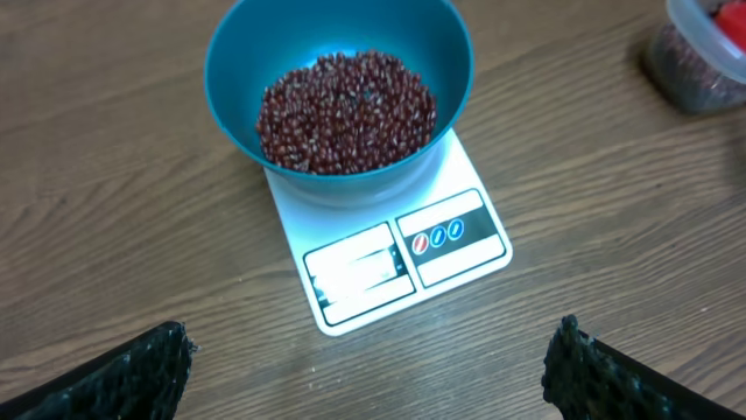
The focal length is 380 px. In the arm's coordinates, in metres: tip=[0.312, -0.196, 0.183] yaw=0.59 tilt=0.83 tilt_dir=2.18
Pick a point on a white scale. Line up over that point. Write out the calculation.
White scale: at (396, 263)
Where the gripper would land: (377, 354)
Gap right in the picture ≈ 0.014 m
Gap up in the picture ≈ 0.062 m
Picture right, in the arm's axes = (cos(yaw), sin(yaw)) = (cos(0.59), sin(0.59)) = (0.831, 0.556)
Picture up, in the arm's axes = (-sin(yaw), cos(yaw)) = (-0.556, 0.831)
Move = gap right × picture right + gap up × picture up = 0.014 × (0.831, 0.556) + 0.062 × (-0.556, 0.831) = (-0.023, 0.059) m
Goal = tip + move = (0.312, -0.196) + (-0.023, 0.059) = (0.289, -0.137) m
Distance to move = √((-0.023)² + 0.059²) = 0.063 m
Lined up to begin with (within 0.02 m)? 0.063 ≥ 0.02, so no
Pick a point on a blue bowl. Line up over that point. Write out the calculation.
Blue bowl: at (338, 53)
Where the gripper would land: (377, 354)
Gap right in the picture ≈ -0.034 m
Gap up in the picture ≈ 0.228 m
Picture right, in the arm's axes = (cos(yaw), sin(yaw)) = (cos(0.59), sin(0.59)) = (0.831, 0.556)
Picture up, in the arm's axes = (-sin(yaw), cos(yaw)) = (-0.556, 0.831)
Move = gap right × picture right + gap up × picture up = -0.034 × (0.831, 0.556) + 0.228 × (-0.556, 0.831) = (-0.155, 0.171) m
Goal = tip + move = (0.312, -0.196) + (-0.155, 0.171) = (0.157, -0.025) m
Distance to move = √((-0.155)² + 0.171²) = 0.231 m
Lined up to begin with (within 0.02 m)? 0.231 ≥ 0.02, so no
